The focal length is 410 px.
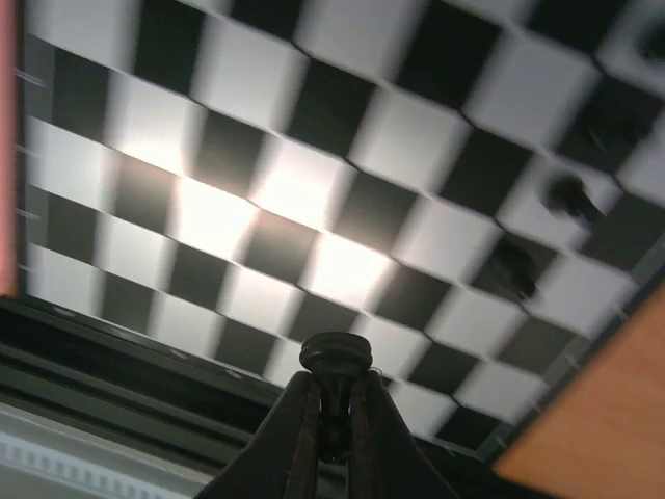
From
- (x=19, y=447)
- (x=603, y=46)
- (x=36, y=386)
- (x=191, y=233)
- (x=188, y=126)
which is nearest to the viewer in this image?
(x=603, y=46)

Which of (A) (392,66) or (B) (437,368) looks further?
(B) (437,368)

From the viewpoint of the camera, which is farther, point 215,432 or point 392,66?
point 215,432

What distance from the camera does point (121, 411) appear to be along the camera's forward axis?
27.0cm

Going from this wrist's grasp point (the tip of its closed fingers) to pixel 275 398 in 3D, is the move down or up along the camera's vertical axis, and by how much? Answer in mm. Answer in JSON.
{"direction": "down", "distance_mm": 57}

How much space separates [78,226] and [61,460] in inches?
8.65

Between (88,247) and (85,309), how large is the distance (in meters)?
0.039

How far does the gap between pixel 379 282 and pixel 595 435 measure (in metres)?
0.167

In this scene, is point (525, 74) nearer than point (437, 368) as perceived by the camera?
Yes

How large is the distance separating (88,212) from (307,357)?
149mm

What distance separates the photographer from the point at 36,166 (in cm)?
17.9

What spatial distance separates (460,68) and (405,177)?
43 mm

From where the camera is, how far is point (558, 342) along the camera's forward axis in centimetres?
18.7

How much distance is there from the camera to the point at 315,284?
18.8 cm

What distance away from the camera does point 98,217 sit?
0.187m

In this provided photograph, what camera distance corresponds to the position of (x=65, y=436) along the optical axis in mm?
289

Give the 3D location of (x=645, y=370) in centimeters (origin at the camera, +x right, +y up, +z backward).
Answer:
(16.2, -6.3, -20.9)

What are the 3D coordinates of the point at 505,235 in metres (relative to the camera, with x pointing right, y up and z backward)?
(0.071, 0.005, -0.166)

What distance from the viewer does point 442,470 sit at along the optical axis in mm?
258

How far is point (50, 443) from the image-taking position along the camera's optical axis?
0.295 meters

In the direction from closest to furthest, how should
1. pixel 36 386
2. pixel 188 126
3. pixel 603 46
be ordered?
pixel 603 46 → pixel 188 126 → pixel 36 386

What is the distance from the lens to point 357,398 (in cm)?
7.8

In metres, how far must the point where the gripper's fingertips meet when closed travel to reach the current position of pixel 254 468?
0.042

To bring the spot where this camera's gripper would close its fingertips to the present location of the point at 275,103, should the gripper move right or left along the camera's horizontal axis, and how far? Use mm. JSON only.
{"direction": "left", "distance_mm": 23}

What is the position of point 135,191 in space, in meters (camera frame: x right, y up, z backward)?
(-0.087, 0.025, -0.178)

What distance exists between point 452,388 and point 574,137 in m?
0.130

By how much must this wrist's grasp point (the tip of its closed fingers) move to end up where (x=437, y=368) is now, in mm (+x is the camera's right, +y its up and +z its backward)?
(51, -26, -107)
